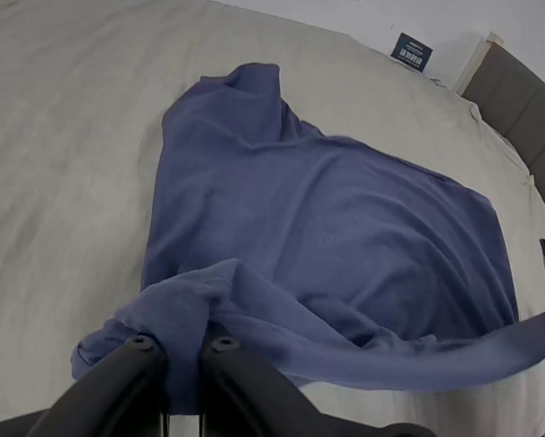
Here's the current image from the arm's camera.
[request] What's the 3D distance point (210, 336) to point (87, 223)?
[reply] roughly 7.2 inches
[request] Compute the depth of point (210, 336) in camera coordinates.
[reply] roughly 3.9 inches
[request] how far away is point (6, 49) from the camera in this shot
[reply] roughly 11.8 inches
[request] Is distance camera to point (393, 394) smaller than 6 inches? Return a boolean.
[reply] false
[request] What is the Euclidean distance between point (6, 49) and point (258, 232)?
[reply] roughly 19.4 inches
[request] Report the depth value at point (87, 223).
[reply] roughly 8.7 inches
